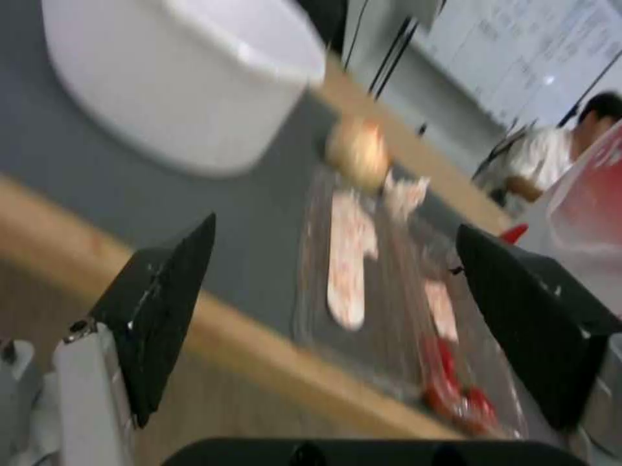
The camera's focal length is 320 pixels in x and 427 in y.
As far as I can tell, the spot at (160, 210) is 21.4 centimeters from the camera.
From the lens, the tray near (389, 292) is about 31.0 centimeters away.
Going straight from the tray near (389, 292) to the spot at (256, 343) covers 15.7 centimeters.
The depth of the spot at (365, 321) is 26.5 centimeters.
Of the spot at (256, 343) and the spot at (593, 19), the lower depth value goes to the spot at (256, 343).
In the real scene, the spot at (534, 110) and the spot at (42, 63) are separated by 367.2 centimeters, point to point.
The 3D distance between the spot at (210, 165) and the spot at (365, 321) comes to 15.9 centimeters.
